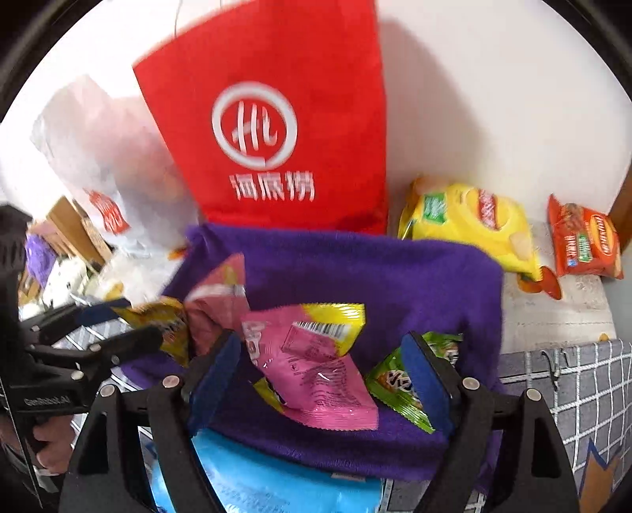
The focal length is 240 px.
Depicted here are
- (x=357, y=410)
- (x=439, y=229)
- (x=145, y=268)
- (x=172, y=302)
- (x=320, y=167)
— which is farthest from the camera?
(x=145, y=268)

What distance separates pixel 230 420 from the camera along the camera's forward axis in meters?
0.16

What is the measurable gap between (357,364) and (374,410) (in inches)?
2.35

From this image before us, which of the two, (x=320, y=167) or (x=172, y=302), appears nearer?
(x=172, y=302)

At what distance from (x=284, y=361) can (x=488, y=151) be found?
0.33 meters

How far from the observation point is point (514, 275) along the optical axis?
8.79 inches

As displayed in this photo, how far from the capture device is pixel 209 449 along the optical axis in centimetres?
11.3

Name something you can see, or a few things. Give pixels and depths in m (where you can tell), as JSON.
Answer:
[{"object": "yellow chip bag", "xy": [473, 221], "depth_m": 0.230}, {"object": "blue packet", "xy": [256, 473], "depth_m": 0.103}, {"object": "pink packet", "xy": [312, 366], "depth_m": 0.143}, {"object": "orange-red packet", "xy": [585, 244]}, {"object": "green packet", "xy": [394, 383], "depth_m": 0.160}]

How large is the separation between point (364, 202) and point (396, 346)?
13.3 cm

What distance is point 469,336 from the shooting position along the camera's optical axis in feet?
0.56

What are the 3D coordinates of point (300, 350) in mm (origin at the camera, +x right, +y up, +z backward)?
(-13, -53, -150)

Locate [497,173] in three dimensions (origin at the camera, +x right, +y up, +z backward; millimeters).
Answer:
(239, 130, -247)

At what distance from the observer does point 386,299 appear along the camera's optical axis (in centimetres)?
22.8

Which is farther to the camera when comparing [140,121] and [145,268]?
[145,268]

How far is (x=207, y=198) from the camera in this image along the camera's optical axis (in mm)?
263

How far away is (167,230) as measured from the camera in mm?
292

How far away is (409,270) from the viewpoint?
0.24 metres

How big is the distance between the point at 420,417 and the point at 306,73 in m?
0.26
